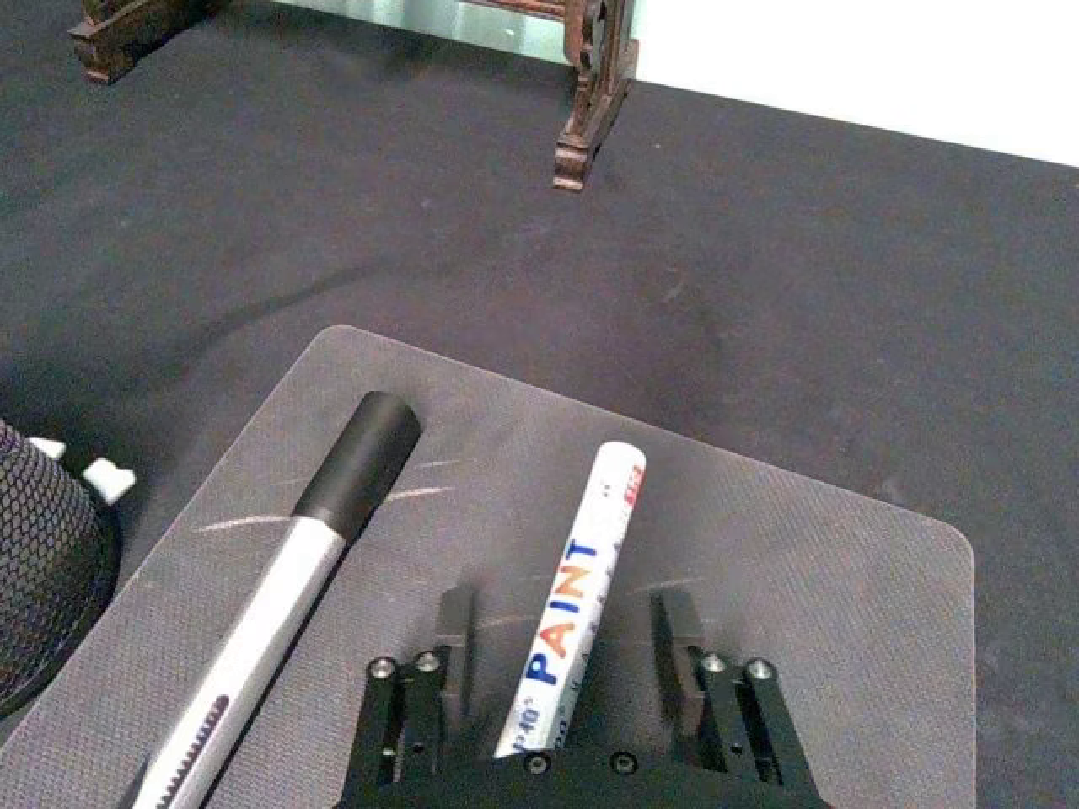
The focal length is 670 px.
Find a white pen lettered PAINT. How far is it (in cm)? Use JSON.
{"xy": [565, 616], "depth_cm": 17.1}
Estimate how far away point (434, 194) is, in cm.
29.0
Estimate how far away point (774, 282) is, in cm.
26.1
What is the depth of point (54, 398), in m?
0.228
